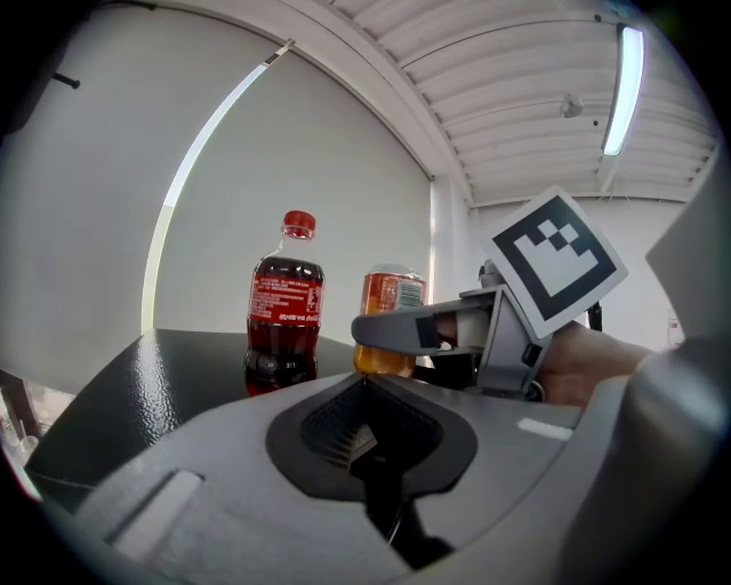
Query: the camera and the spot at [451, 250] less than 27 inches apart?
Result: no
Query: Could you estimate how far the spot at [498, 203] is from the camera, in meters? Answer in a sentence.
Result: In this image, the depth of the spot at [498, 203] is roughly 2.011 meters.
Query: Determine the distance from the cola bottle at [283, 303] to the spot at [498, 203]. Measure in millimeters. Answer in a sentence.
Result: The Euclidean distance from the cola bottle at [283, 303] to the spot at [498, 203] measures 3051 millimeters.
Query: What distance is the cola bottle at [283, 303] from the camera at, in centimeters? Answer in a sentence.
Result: The range from the camera to the cola bottle at [283, 303] is 11.3 centimeters.
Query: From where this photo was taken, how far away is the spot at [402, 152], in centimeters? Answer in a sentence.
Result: Looking through the camera, the spot at [402, 152] is about 125.6 centimeters away.
